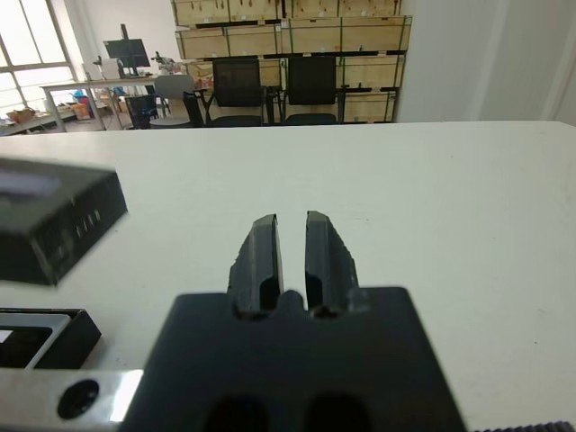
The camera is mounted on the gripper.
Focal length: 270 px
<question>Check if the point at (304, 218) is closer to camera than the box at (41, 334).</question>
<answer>No</answer>
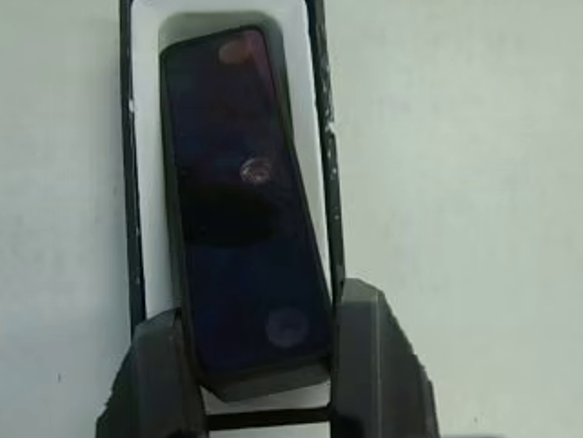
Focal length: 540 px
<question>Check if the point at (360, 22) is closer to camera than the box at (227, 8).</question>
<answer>No</answer>
